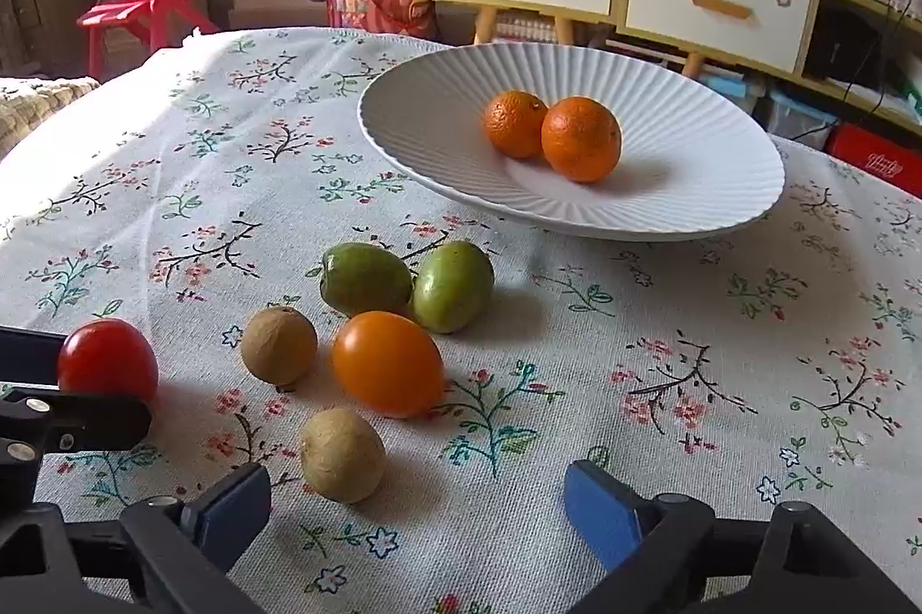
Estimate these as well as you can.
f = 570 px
Q: I'm about to grab the small brown round fruit at pixel column 277, row 349. How wide is it (mm)? No need to be exact. Just the number.
A: 25
Q: camera to the orange tomato-like fruit at pixel column 387, row 362 distance pls
Use mm. No need to be exact. Just the number.
A: 167
